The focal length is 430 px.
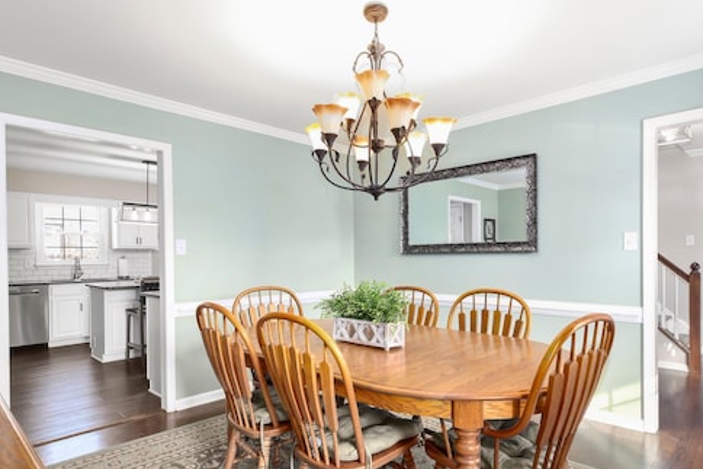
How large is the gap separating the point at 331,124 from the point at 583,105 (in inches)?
81.0

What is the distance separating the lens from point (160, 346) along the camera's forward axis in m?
3.42

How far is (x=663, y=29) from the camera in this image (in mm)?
2245

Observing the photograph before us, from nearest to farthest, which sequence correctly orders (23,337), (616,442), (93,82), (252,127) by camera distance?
(616,442)
(93,82)
(252,127)
(23,337)

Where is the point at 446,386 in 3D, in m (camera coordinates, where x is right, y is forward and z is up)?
(0.31, 1.36, -0.50)

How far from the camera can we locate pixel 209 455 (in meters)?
2.43

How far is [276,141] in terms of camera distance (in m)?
3.98

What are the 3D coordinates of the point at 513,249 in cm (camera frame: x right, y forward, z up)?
(127, 332, -12)

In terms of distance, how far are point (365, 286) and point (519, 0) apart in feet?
4.91

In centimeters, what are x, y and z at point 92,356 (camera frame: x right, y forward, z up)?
(-298, 501, -142)

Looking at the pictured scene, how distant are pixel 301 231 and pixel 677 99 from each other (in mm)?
3020

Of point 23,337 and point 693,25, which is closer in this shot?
point 693,25

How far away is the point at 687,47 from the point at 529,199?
1277 mm

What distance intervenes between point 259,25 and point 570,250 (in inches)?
97.7

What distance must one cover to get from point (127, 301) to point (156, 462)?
3031 millimetres

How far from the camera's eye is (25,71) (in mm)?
2733

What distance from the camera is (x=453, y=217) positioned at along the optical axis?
12.3 ft

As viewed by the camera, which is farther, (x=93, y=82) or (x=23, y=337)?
(x=23, y=337)

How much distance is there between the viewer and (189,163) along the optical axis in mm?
3421

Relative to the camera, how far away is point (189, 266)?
337 cm

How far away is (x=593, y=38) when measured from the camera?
234cm

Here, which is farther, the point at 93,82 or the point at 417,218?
the point at 417,218

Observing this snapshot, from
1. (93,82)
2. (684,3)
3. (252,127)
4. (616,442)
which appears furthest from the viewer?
(252,127)
